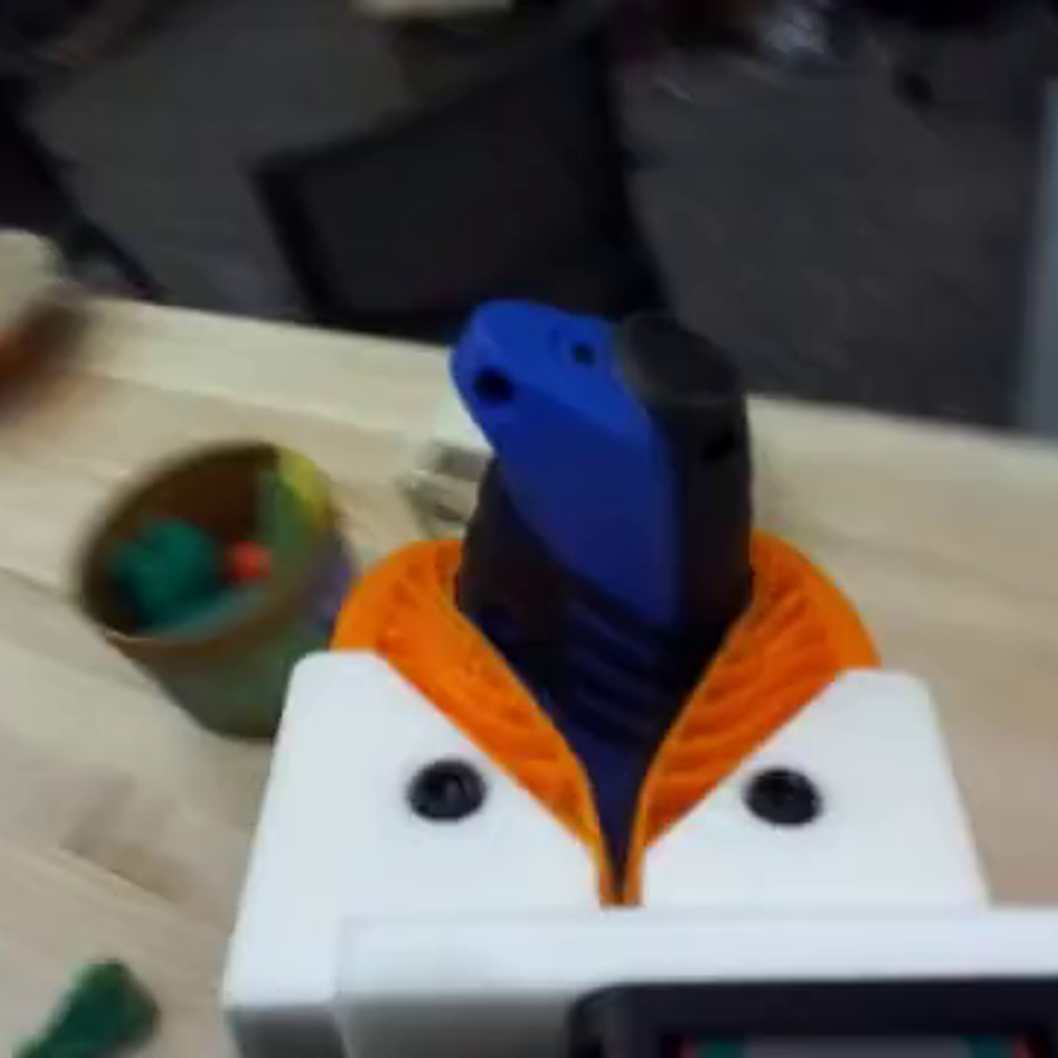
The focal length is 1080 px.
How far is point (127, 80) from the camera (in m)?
4.203
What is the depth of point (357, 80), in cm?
377.4
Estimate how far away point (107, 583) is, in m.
0.575
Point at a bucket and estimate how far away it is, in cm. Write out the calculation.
Position in the image: (218, 659)
Opposite edges: (145, 671), (321, 477)
Size in pixels = √((321 − 145)² + (671 − 477)²) = 262 px
True size ≈ 13.2 cm
Depth = focal length × true size ÷ size in pixels = 1080 × 13.2 ÷ 262 = 54.4 cm
